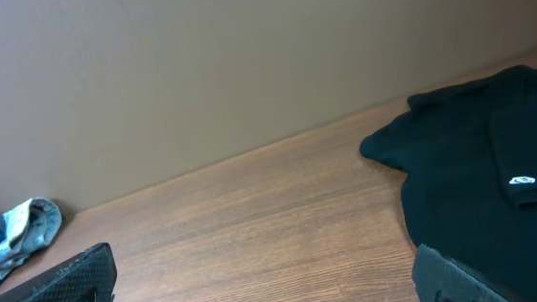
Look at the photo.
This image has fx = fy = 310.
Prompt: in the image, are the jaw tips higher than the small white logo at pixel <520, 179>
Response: no

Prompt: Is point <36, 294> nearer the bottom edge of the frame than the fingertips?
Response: yes

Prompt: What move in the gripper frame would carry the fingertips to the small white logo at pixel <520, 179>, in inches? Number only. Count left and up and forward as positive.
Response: (-9.6, -3.4, 7.6)

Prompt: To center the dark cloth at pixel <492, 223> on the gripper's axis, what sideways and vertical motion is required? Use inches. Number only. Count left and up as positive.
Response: (-7.9, -4.4)

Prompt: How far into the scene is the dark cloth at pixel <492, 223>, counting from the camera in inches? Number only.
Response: 11.1

